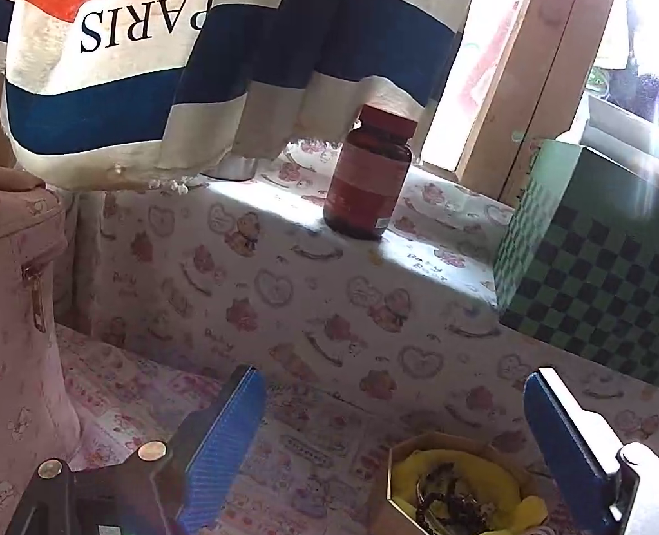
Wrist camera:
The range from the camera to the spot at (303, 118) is 254 millimetres.
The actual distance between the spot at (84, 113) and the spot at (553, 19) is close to 482 millimetres.
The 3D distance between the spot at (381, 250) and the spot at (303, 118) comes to 117 millimetres.
